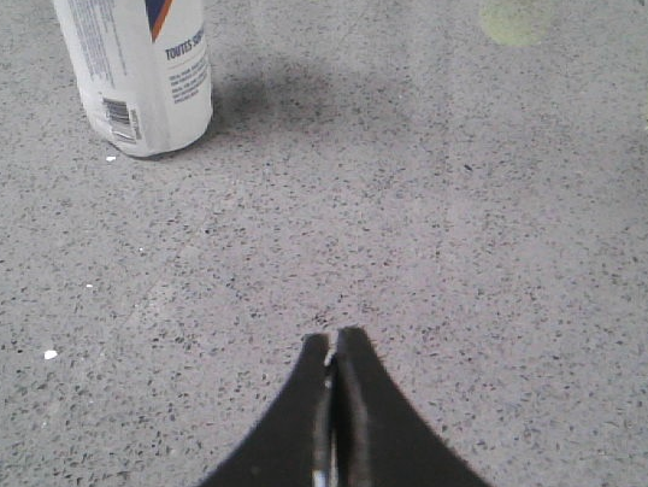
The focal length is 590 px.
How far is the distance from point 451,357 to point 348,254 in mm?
73

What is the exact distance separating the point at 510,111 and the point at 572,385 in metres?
0.191

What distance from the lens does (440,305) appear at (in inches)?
10.88

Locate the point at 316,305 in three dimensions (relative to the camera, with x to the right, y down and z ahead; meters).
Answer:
(-0.004, 0.029, 0.278)

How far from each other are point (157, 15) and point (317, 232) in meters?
0.135

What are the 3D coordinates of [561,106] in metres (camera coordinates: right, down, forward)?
(0.153, -0.088, 0.376)

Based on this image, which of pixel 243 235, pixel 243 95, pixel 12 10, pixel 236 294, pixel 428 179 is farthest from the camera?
pixel 12 10

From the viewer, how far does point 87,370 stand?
0.260 meters

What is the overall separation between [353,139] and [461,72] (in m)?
0.105

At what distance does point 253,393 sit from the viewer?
0.821 feet

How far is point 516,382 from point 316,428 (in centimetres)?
19.1

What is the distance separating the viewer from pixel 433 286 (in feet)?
0.931

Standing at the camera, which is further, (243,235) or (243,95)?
(243,95)

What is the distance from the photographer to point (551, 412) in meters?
0.241

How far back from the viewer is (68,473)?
23.2 centimetres

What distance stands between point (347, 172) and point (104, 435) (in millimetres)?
182

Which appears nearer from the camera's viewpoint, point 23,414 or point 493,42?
point 23,414

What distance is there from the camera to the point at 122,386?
0.255 metres

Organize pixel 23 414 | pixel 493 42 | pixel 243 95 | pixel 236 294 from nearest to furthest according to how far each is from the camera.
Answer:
1. pixel 23 414
2. pixel 236 294
3. pixel 243 95
4. pixel 493 42

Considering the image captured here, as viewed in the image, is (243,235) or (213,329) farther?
(243,235)

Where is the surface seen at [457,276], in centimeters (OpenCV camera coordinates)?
(6.4, 1.6, 28.7)

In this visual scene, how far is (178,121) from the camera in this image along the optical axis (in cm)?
34.2

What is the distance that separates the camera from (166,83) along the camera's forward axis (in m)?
0.321
